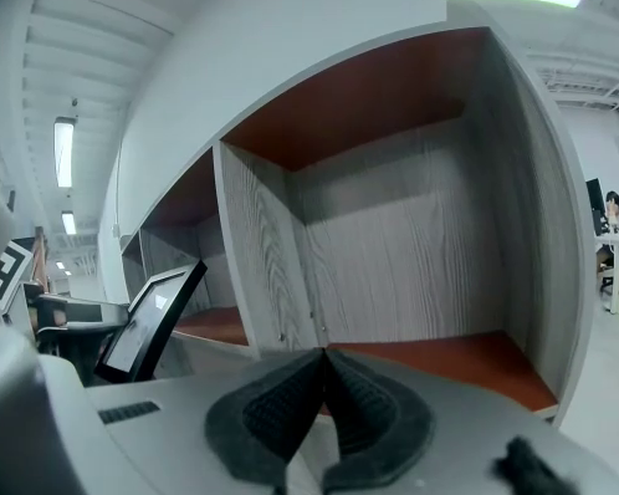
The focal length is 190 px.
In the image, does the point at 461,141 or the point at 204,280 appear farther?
the point at 204,280

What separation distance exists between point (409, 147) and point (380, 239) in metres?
0.119

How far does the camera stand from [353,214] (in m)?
0.236

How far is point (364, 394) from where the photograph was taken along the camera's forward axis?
6.6cm

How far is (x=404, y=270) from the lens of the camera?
20.8 centimetres

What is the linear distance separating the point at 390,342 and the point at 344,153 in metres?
0.262

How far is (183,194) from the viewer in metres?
0.257

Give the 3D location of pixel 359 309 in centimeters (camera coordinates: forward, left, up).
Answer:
(24.0, -6.8, -8.4)

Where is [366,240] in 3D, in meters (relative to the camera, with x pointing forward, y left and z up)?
(0.230, -0.072, 0.009)

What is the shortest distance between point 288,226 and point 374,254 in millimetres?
114

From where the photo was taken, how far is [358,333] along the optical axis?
242 millimetres

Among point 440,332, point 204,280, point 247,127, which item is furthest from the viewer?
point 204,280

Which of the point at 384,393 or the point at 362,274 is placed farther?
the point at 362,274

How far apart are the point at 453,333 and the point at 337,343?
16.1 centimetres

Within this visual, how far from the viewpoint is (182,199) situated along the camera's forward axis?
272 mm

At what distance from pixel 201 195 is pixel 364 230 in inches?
10.17

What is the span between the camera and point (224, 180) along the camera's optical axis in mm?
165

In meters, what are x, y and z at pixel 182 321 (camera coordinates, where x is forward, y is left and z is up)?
(0.325, 0.258, -0.144)

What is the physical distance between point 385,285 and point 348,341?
10.2 centimetres

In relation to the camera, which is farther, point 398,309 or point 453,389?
point 398,309

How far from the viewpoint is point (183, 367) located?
1.775 feet

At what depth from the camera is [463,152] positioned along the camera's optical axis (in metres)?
0.163

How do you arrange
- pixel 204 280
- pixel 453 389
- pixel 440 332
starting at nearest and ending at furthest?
pixel 453 389
pixel 440 332
pixel 204 280
